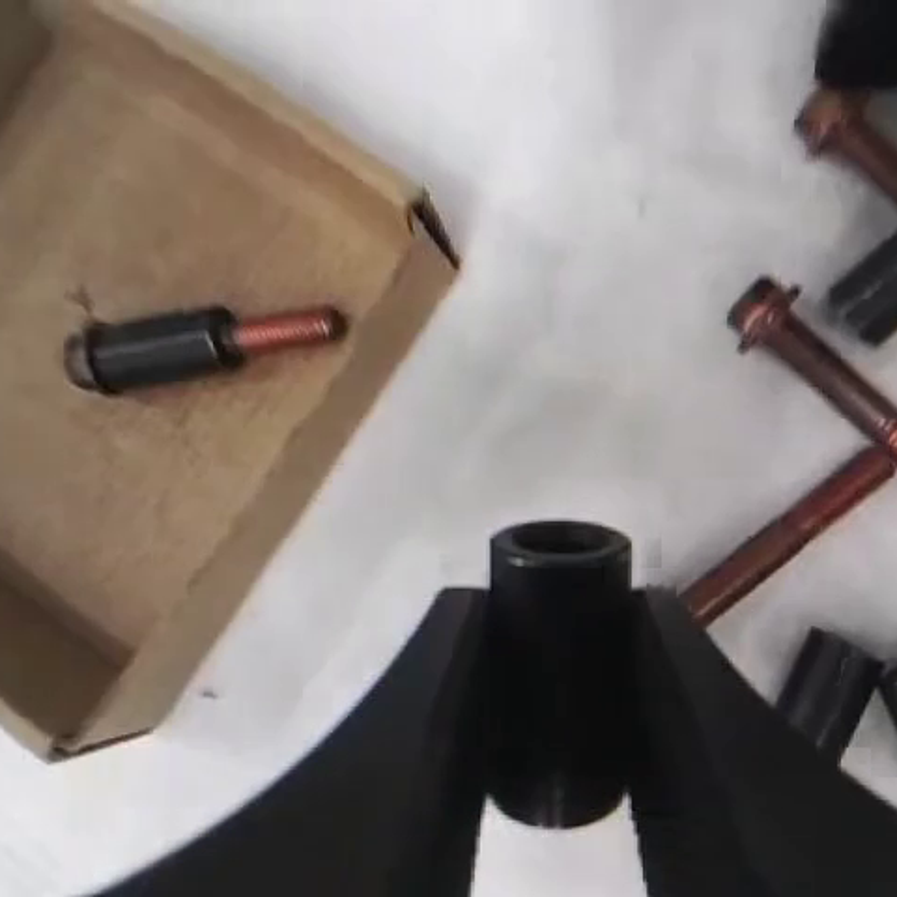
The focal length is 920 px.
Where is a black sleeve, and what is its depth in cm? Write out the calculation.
Pixel: (559, 711)
Edge pixels: (555, 523), (567, 829)
Span in the image = √((567 - 555)² + (829 - 523)²) = 306 px
Real span ≈ 3.7 cm
Distance from the camera = focal length × real span / span in the image = 920 × 3.7 / 306 = 11.1 cm
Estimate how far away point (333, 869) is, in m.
0.06
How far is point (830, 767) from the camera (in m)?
0.08
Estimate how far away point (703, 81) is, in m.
0.25
